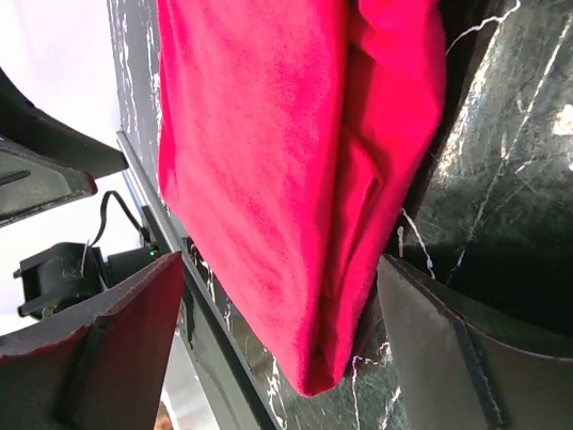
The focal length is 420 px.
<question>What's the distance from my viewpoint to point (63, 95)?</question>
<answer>roughly 64.1 centimeters</answer>
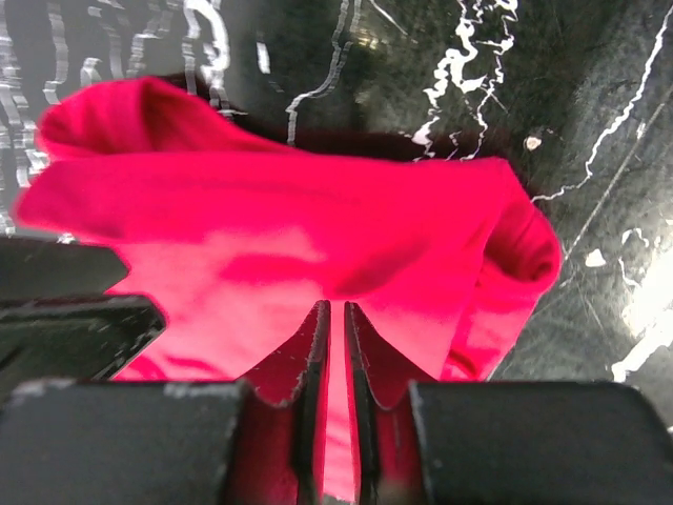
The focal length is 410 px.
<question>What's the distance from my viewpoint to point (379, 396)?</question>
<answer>roughly 6.8 centimeters</answer>
